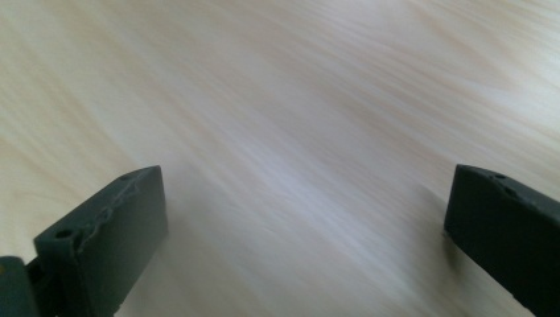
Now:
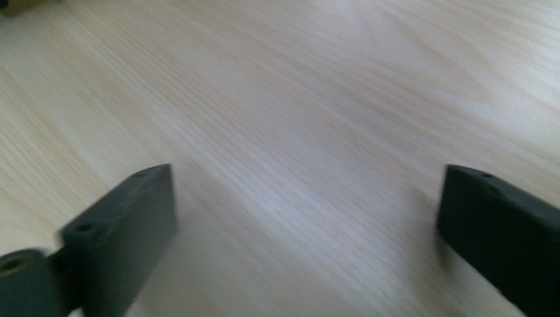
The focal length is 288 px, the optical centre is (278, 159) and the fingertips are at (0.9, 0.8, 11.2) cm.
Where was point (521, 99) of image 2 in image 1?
[541, 87]
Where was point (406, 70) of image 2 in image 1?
[426, 57]
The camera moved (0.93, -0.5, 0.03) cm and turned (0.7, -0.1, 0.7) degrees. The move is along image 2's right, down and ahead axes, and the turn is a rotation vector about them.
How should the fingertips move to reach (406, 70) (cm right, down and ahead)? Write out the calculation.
In image 1: (426, 57)
Lens distortion: small
Without the rotation = (426, 57) rotated by (-0.7, 0.1, -0.7) degrees = (425, 59)
Parallax in x = 425 - 406 = 19 px
Pixels from centre = 425 - 278 = 147 px
Depth = (focal length * move right - pixels from centre * move ahead) / parallax = (288 * 0.93 - 147 * 0.03) / 19 = (267.84 - 4.41) / 19 = 263.43 / 19 = 13.9 cm
Right of the camera = (x - centre x) * depth / focal length = (406 - 278) * 13.9 / 288 = 6.2 cm
Down from the camera = (y - centre y) * depth / focal length = (70 - 159) * 13.9 / 288 = -4.3 cm
Offset = (right, down, depth) - fingertips = (6.2, -4.3, 13.9) - (0.9, 0.8, 11.2) = (5.3, -5.1, 2.7) cm
Between the fingers? no
